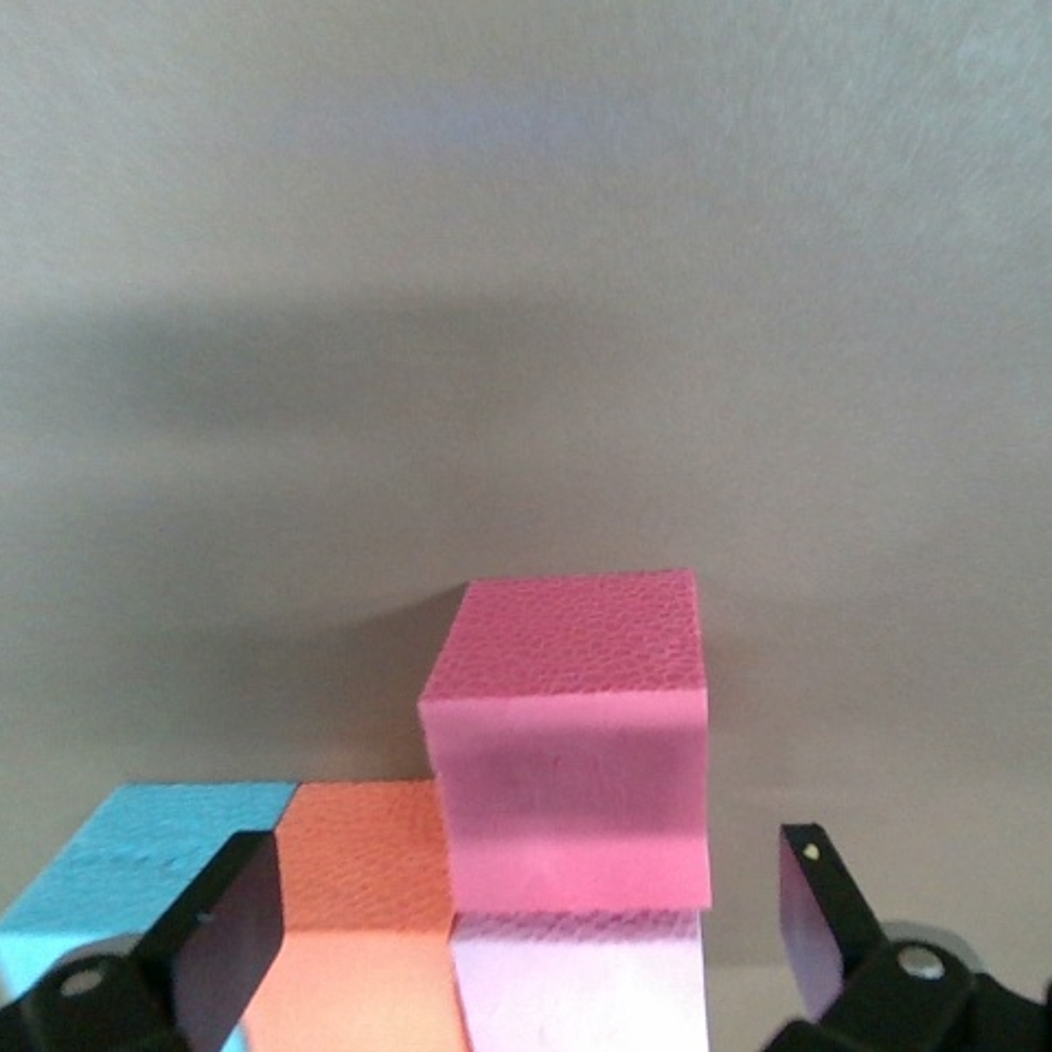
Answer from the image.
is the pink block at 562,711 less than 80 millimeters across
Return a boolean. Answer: True
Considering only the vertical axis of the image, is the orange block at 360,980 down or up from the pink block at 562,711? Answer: Down
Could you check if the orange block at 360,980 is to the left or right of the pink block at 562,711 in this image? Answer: Left
